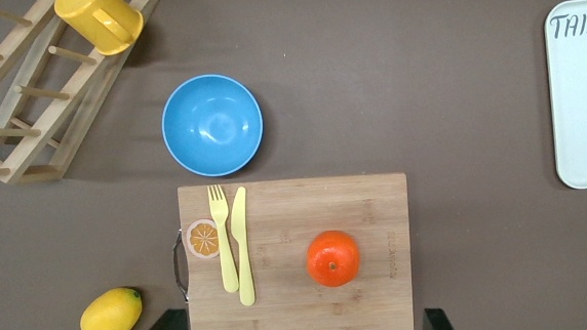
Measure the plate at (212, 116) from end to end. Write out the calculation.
Actual size ≈ 13.4 cm
Endpoints: (212, 75), (212, 175)
Apparent size = 175 - 75 = 100 px
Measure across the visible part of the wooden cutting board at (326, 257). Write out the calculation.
Actual size ≈ 32.1 cm
Endpoints: (188, 265), (409, 253)
Apparent size = √((409 - 188)² + (265 - 253)²) = 221 px
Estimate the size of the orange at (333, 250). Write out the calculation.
Actual size ≈ 7.3 cm
Endpoints: (333, 231), (333, 286)
Apparent size = 286 - 231 = 55 px
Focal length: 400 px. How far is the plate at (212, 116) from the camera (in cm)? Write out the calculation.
Depth = focal length · actual size / apparent size = 400 · 13.4 / 100 = 53.6 cm
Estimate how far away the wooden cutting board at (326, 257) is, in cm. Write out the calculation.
Depth = focal length · actual size / apparent size = 400 · 32.1 / 221 = 58.1 cm
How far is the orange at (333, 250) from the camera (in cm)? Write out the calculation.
Depth = focal length · actual size / apparent size = 400 · 7.3 / 55 = 53.1 cm
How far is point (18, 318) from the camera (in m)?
0.601
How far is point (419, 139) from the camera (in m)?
0.576
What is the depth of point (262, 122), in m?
0.528
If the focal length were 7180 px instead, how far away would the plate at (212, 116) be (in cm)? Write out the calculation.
Depth = focal length · actual size / apparent size = 7180 · 13.4 / 100 = 962.1 cm
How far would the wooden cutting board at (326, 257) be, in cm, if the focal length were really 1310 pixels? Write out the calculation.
Depth = focal length · actual size / apparent size = 1310 · 32.1 / 221 = 190.3 cm
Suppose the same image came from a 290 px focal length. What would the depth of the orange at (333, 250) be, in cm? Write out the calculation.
Depth = focal length · actual size / apparent size = 290 · 7.3 / 55 = 38.5 cm
